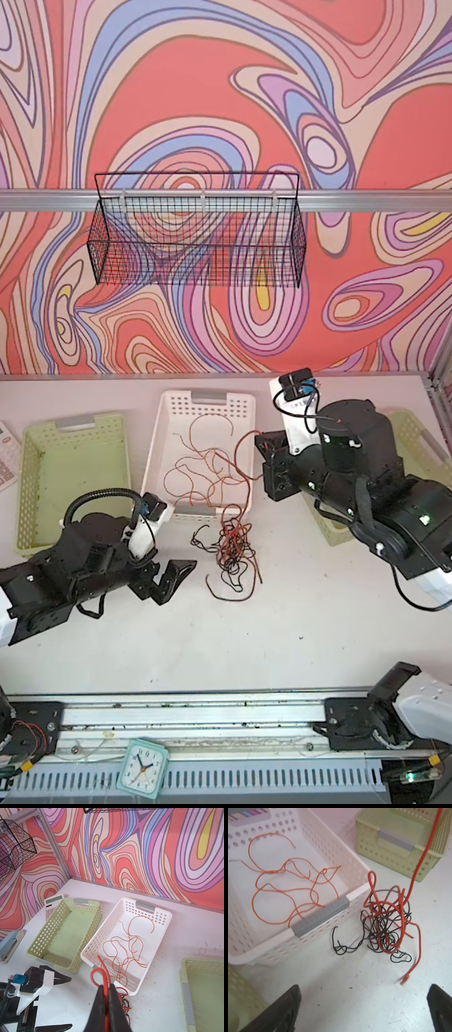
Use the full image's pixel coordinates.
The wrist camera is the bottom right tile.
estimated depth of the white basket located at x=318, y=916 (mm) = 173
the spot at x=392, y=952 depth estimate (mm) = 216
distance from camera to the spot at x=436, y=973 (mm) = 209
the spot at x=420, y=930 z distance from camera (mm) = 247
